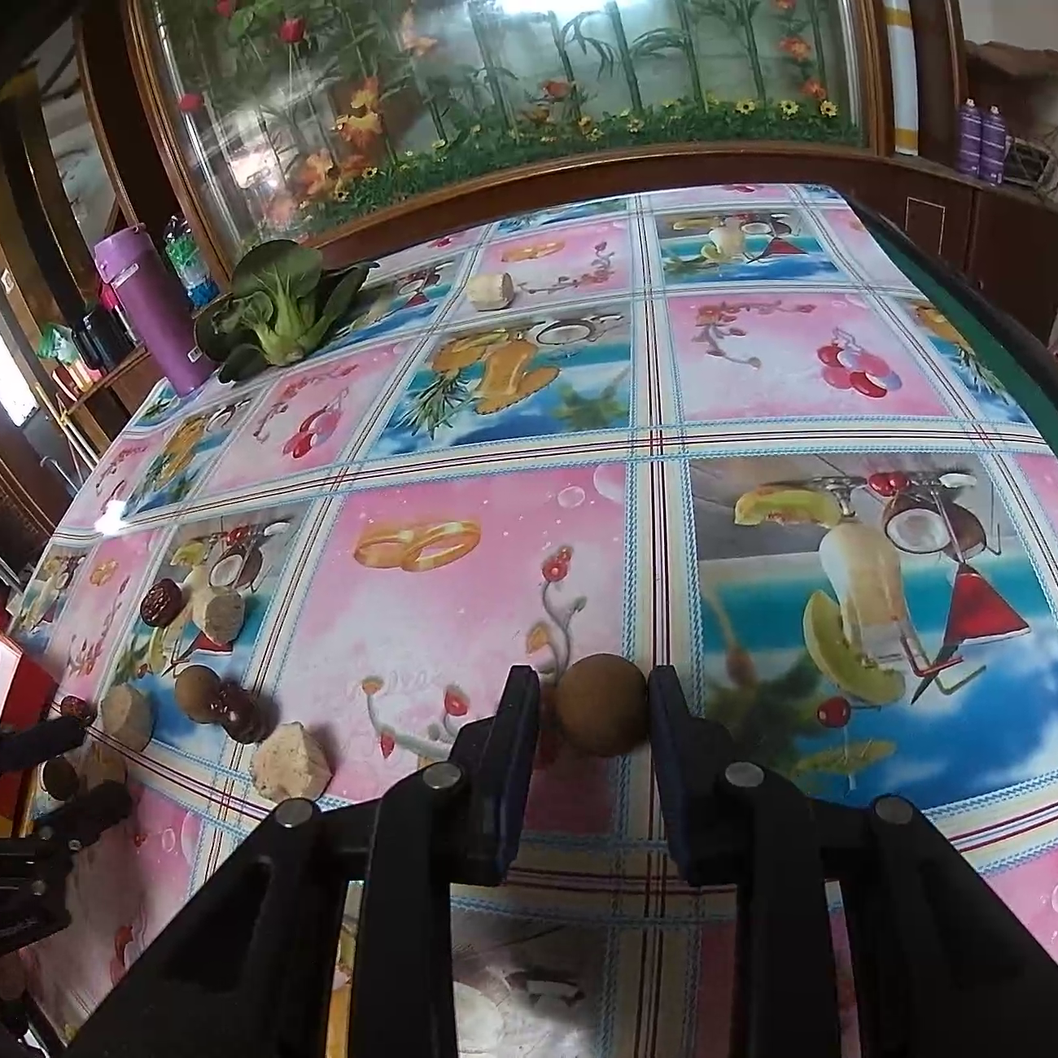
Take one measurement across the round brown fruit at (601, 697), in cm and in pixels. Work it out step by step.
Real size ≈ 2.6 cm
Edges: (601, 653), (601, 755)
Size in pixels = 755 - 653 = 102 px
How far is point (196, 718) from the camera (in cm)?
13.5
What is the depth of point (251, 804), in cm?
12.3
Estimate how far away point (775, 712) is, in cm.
12.0
